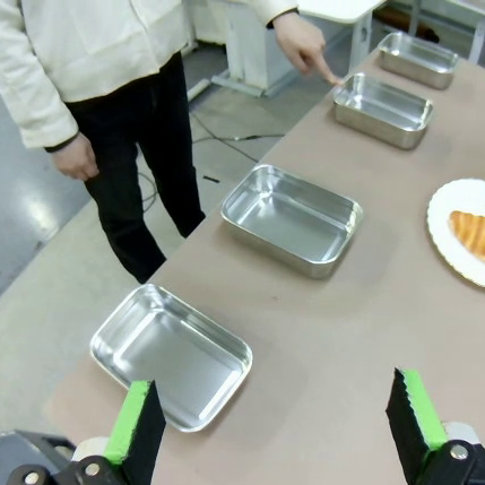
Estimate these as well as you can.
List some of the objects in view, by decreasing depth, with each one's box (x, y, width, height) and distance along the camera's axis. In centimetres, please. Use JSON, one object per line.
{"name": "rectangular metal tray", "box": [378, 33, 81, 56], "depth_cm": 85.9}
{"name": "rectangular metal tray", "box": [335, 73, 98, 76], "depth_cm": 74.7}
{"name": "rectangular metal tray", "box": [222, 165, 141, 114], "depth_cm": 61.4}
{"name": "rectangular metal tray", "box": [90, 284, 162, 148], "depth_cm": 52.1}

